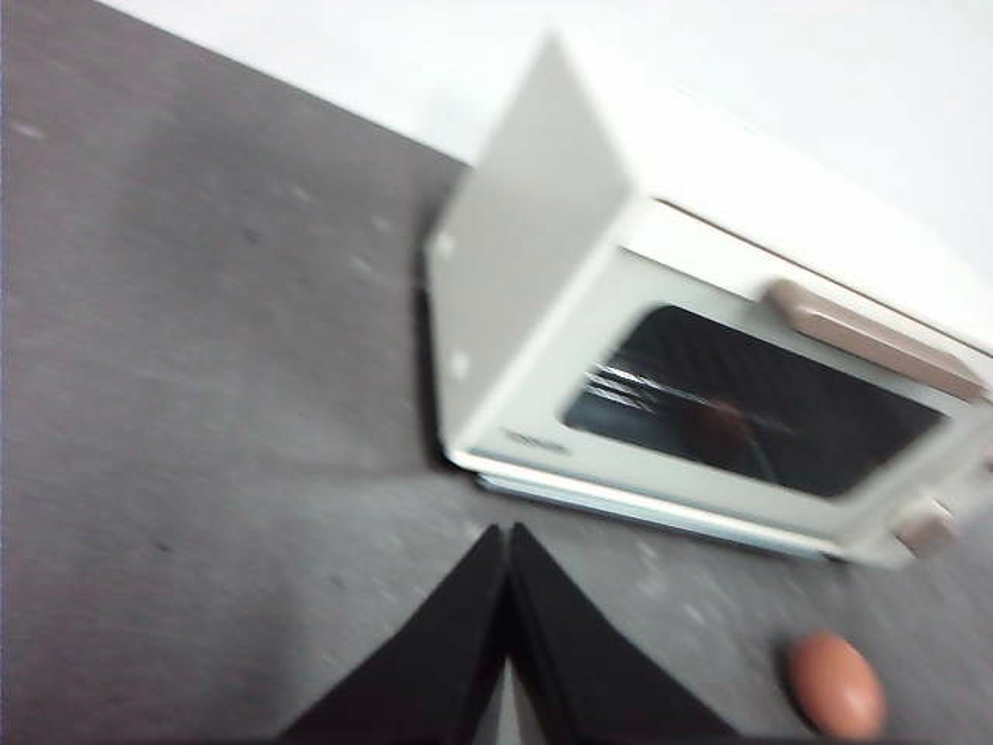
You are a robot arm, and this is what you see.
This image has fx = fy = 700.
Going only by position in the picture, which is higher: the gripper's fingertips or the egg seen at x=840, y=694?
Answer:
the gripper's fingertips
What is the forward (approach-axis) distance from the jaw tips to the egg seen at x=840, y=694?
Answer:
~200 millimetres
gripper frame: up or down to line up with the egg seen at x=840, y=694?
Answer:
down
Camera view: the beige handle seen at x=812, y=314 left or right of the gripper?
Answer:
right
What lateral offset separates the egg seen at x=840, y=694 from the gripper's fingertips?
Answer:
183 millimetres to the right
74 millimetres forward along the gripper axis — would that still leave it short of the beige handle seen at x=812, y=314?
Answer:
yes
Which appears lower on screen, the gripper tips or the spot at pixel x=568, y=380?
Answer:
the gripper tips
